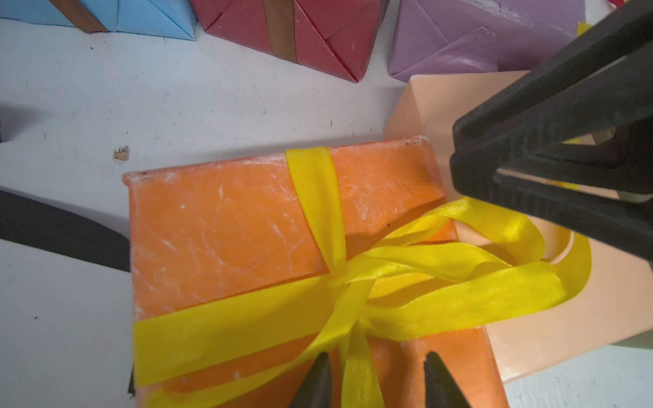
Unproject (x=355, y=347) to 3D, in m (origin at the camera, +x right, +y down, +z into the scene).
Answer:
(0.012, 0.051, 0.098)

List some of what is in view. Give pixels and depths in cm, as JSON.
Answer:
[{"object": "orange box", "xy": [219, 225], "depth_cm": 11.2}, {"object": "yellow bow", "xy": [348, 274], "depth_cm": 10.6}]

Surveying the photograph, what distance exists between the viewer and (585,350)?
12.1 centimetres

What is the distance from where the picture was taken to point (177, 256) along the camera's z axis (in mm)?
107

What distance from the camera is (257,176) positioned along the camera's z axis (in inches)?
4.68

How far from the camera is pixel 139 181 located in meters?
0.114

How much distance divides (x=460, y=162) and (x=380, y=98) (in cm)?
16.3

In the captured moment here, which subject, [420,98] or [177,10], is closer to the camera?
[420,98]

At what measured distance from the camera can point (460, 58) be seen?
0.196 metres

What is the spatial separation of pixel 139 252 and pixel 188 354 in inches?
1.58

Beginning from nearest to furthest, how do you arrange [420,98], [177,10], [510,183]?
[510,183]
[420,98]
[177,10]

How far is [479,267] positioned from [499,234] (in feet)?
0.076

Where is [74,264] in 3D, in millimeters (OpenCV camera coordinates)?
(-149, 34, 176)

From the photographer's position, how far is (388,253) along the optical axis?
4.30 inches

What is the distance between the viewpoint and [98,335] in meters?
0.166

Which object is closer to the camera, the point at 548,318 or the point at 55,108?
the point at 548,318

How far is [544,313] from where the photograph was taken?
12.5 cm

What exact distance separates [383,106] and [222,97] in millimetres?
132
